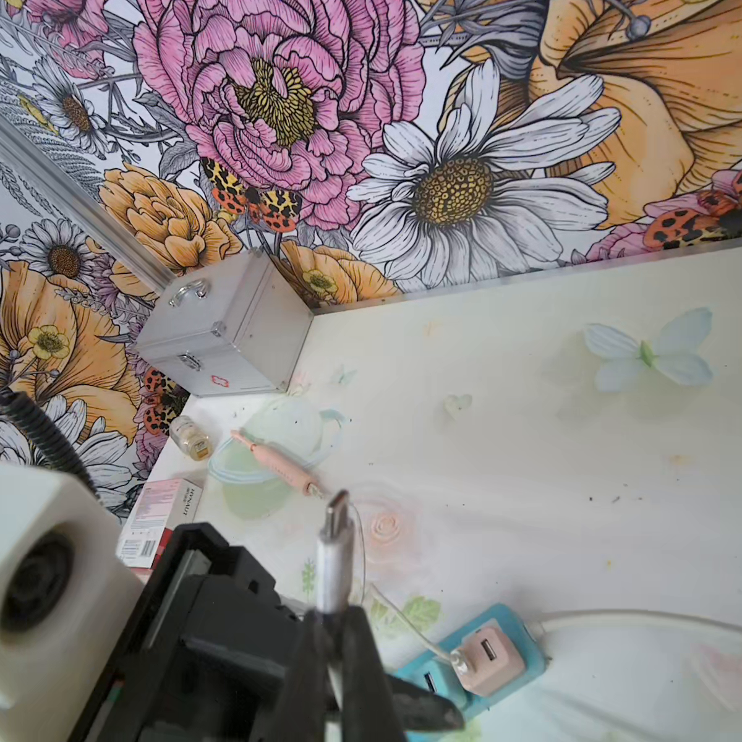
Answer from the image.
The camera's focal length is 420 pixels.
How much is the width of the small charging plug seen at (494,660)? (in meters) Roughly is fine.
0.04

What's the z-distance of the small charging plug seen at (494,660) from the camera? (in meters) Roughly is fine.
0.29

